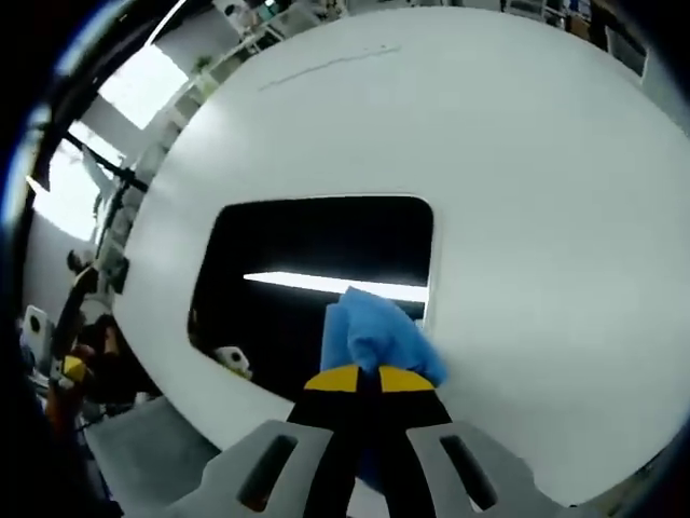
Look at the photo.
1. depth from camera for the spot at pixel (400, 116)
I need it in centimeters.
I'd say 19.0 centimeters.
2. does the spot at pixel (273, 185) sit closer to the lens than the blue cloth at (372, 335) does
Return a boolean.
false
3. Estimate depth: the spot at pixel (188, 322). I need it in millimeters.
Maybe 196 millimeters.
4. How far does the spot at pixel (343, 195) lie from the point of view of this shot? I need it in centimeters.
I'd say 17.3 centimeters.
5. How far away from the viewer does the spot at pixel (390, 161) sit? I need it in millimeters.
That's 175 millimeters.
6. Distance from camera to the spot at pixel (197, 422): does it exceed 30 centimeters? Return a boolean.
false
